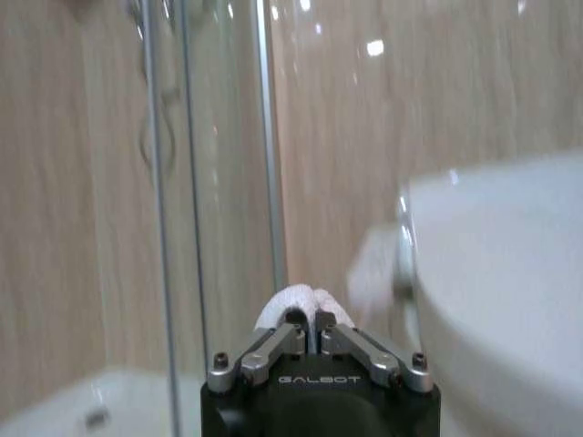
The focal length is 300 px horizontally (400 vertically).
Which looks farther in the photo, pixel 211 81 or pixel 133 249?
pixel 133 249

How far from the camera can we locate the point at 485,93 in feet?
2.273

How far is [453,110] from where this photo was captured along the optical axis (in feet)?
2.363

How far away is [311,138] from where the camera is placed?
862 millimetres

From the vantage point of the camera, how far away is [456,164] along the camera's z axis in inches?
28.62

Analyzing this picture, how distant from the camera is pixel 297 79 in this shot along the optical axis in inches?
34.39

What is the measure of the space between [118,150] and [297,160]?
675 mm

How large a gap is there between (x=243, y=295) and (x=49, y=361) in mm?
683

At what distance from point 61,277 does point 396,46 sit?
1.183 meters

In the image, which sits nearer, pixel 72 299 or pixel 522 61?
pixel 522 61

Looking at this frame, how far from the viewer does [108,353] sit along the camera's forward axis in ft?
3.561

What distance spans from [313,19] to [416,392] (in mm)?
879

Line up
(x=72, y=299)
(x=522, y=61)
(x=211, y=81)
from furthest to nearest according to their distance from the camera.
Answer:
(x=72, y=299) → (x=211, y=81) → (x=522, y=61)

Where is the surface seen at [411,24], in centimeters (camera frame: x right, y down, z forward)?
(29.9, -38.3, 75.5)

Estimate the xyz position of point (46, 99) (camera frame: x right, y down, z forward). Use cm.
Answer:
(-84.5, -31.7, 100.6)

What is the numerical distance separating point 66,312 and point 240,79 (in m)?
0.835

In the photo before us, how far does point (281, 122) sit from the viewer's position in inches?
35.25

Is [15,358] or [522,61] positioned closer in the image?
[522,61]

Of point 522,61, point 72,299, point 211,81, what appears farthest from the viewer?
point 72,299

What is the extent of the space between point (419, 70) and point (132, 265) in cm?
102.0

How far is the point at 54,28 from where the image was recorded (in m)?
1.048

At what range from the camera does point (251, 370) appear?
13.0 centimetres

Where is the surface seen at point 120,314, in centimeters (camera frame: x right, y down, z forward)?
(-62.5, 24.5, 106.5)
